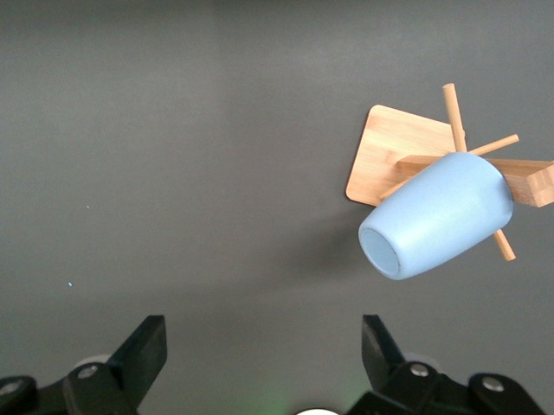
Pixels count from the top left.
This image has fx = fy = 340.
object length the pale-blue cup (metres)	0.122
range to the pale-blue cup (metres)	0.254
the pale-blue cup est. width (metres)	0.069
